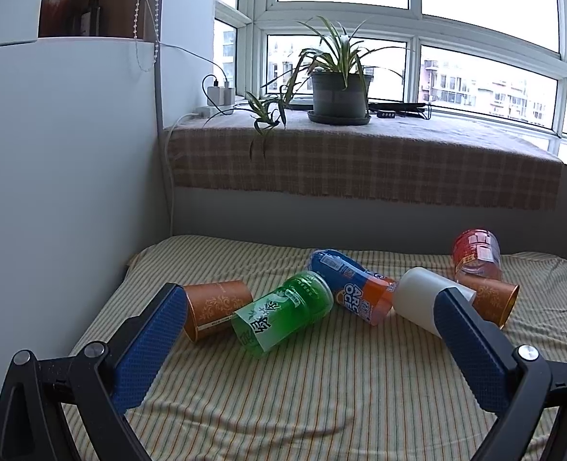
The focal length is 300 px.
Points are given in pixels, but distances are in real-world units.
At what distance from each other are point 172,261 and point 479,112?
139.3cm

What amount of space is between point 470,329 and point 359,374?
0.261 meters

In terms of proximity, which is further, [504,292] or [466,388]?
[504,292]

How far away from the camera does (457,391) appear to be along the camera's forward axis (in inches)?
10.23

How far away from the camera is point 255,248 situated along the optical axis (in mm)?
539

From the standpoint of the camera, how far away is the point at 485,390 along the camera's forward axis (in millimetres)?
63

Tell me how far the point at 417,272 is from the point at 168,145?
21.43 inches

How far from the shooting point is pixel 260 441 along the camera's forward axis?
231 millimetres

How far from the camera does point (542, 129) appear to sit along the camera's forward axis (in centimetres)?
102.3

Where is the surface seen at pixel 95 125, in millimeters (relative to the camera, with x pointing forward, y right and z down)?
(405, -318, -165)

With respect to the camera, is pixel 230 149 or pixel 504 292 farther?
pixel 230 149

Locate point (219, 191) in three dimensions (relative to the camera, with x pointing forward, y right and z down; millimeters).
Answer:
(631, -138, -82)

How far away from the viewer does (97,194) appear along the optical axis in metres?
0.438

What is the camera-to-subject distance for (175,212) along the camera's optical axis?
0.675 meters

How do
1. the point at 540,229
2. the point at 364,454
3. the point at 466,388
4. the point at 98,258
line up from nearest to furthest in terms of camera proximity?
the point at 364,454
the point at 466,388
the point at 98,258
the point at 540,229

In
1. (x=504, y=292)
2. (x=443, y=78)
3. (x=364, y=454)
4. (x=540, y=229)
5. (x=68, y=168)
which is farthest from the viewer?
(x=443, y=78)

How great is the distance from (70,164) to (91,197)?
0.240 ft

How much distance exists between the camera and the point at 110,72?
1.326ft

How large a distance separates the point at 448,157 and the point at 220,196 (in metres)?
0.483

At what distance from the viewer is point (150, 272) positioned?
0.469 meters

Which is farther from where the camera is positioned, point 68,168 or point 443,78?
point 443,78

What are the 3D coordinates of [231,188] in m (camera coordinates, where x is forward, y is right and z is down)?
(0.623, -0.111, -0.087)

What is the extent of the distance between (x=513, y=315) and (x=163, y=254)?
60.1 cm
